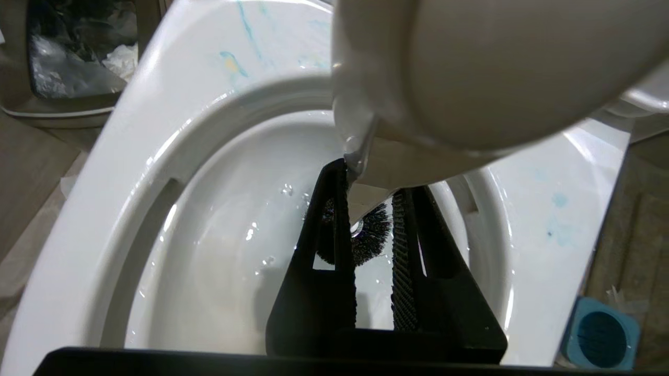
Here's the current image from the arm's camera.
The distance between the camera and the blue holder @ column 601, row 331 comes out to 51 cm.
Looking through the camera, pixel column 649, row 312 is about 67 cm away.
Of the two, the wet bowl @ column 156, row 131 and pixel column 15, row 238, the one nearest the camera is the wet bowl @ column 156, row 131.
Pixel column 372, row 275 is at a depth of 37 cm.
